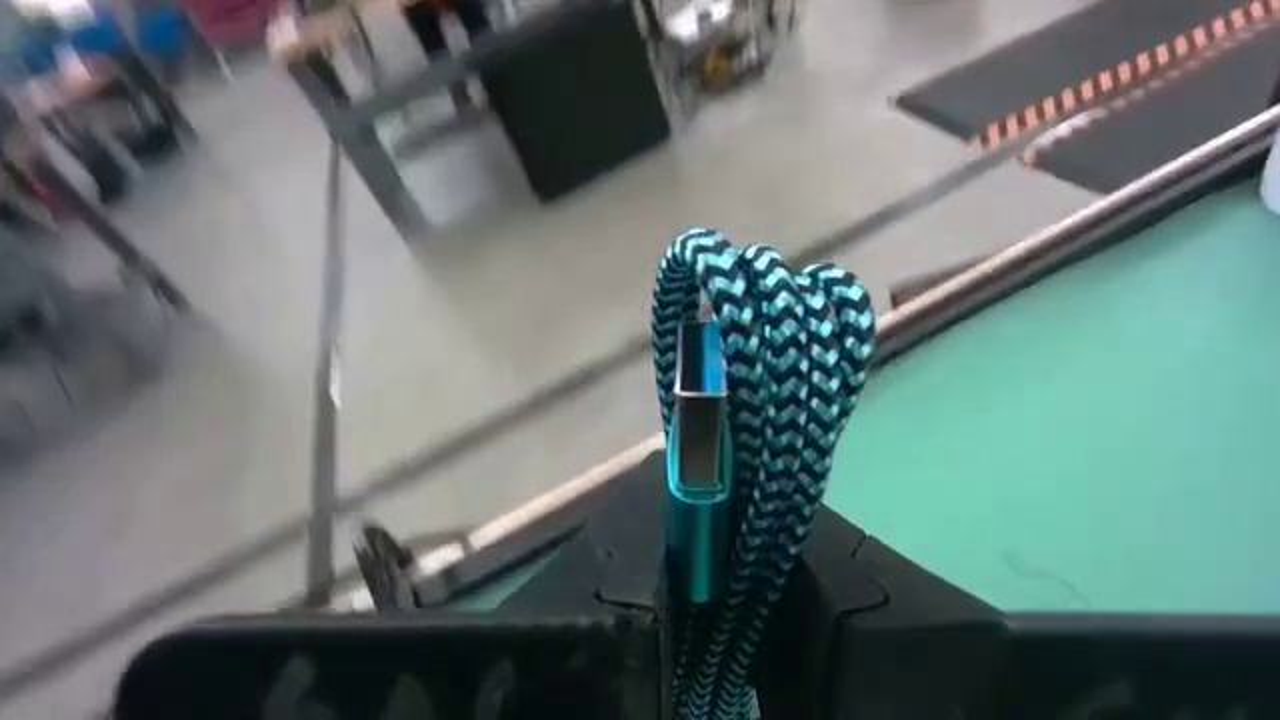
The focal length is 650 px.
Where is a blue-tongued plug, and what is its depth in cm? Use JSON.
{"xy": [701, 453], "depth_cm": 6.7}
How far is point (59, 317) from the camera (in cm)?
256.6
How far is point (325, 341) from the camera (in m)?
2.391
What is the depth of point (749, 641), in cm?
7.7
